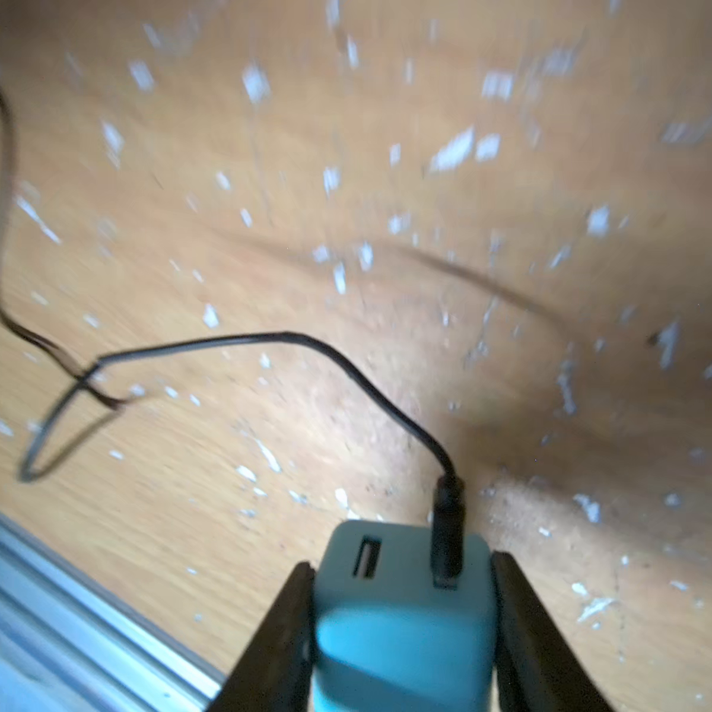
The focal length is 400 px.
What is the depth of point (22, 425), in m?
0.205
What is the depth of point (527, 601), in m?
0.076
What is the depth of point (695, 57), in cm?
10.1
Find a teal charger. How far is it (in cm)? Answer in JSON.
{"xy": [403, 636], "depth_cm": 7.2}
